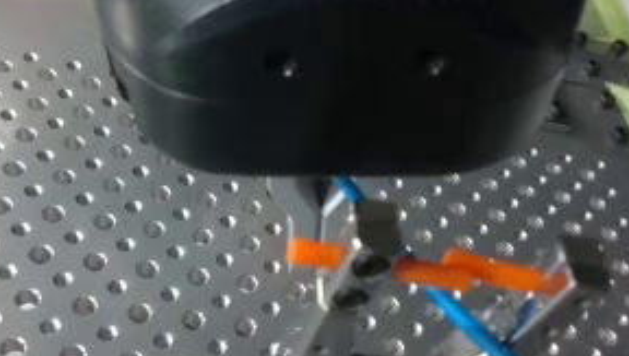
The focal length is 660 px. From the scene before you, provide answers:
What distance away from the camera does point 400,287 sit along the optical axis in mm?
281

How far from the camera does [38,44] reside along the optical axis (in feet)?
1.048

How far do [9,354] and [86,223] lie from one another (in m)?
0.059

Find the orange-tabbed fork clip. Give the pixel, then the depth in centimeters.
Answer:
(376, 269), 7.7 centimeters

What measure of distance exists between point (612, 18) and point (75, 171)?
15.30 inches

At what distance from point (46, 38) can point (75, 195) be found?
10.0cm

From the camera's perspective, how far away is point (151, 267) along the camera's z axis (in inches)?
10.09

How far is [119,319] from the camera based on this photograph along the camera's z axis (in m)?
0.236

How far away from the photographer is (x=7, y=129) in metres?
0.280

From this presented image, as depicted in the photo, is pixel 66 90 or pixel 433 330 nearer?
pixel 433 330

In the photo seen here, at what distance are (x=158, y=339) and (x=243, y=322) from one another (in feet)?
0.109

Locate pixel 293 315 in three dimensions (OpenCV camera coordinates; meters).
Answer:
(-0.008, 0.054, 0.258)

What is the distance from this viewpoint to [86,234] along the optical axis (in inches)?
10.08

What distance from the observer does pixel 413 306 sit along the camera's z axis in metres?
0.277

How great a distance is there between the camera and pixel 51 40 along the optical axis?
0.324m

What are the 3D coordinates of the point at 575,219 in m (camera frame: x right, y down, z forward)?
(0.129, 0.021, 0.340)

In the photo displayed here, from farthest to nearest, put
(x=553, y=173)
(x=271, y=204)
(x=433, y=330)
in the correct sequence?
(x=553, y=173) > (x=271, y=204) > (x=433, y=330)

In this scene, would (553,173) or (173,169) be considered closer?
(173,169)
